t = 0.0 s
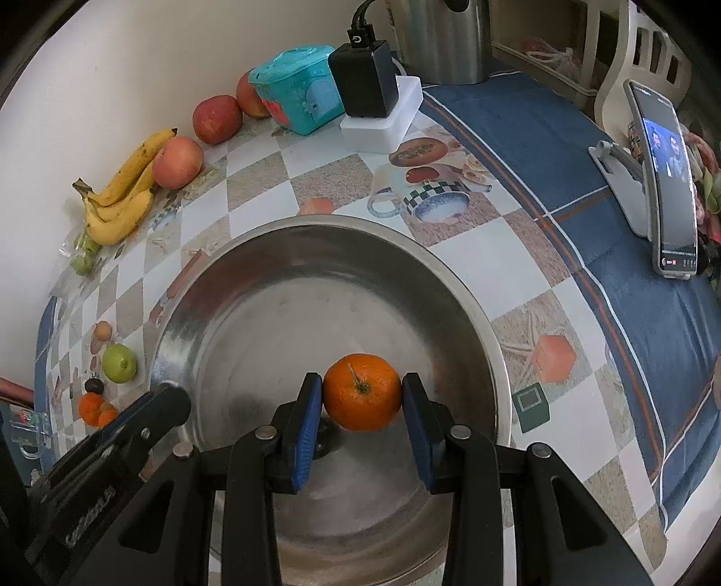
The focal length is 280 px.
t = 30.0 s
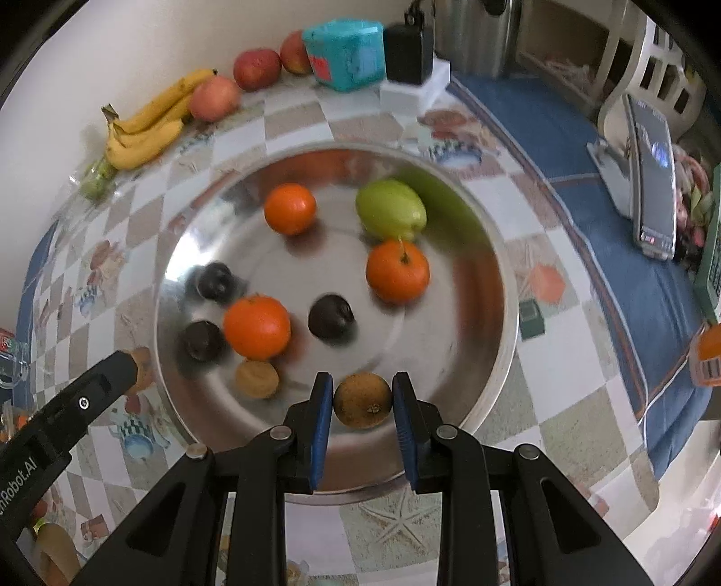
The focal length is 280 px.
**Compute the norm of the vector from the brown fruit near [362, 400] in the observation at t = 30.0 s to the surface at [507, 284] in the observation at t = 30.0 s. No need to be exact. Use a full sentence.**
Measured point to point, the brown fruit near [362, 400] in the observation at t = 30.0 s and the surface at [507, 284] in the observation at t = 30.0 s are 96 mm apart.

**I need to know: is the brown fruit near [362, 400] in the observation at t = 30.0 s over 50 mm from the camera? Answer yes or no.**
Yes.

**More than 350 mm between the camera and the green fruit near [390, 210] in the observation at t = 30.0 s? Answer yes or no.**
No.

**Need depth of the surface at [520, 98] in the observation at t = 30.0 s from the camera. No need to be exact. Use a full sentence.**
The surface at [520, 98] in the observation at t = 30.0 s has a depth from the camera of 233 mm.

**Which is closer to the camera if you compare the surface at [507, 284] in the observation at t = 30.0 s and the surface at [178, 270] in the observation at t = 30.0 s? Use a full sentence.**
From the camera's viewpoint, the closer of the surface at [507, 284] in the observation at t = 30.0 s and the surface at [178, 270] in the observation at t = 30.0 s is the surface at [507, 284] in the observation at t = 30.0 s.

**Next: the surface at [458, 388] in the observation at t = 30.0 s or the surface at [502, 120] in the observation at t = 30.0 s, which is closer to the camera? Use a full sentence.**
Of the two, the surface at [458, 388] in the observation at t = 30.0 s and the surface at [502, 120] in the observation at t = 30.0 s, the one nearest the camera is the surface at [458, 388] in the observation at t = 30.0 s.

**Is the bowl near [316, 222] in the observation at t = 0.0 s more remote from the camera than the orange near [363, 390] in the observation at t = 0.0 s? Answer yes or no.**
Yes.

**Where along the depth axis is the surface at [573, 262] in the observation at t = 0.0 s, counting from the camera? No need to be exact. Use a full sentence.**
The estimated depth of the surface at [573, 262] in the observation at t = 0.0 s from the camera is 147 mm.

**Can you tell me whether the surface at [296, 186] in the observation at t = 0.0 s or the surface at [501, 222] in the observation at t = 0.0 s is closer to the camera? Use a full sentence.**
Looking at the surface at [296, 186] in the observation at t = 0.0 s and the surface at [501, 222] in the observation at t = 0.0 s, the camera sits closer to the surface at [501, 222] in the observation at t = 0.0 s.

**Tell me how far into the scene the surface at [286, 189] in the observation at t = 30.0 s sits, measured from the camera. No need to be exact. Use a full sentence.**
The surface at [286, 189] in the observation at t = 30.0 s is at a depth of 170 mm.

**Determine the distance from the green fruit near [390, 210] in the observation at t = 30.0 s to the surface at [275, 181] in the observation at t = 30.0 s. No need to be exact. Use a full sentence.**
The vector from the green fruit near [390, 210] in the observation at t = 30.0 s to the surface at [275, 181] in the observation at t = 30.0 s has a length of 100 mm.

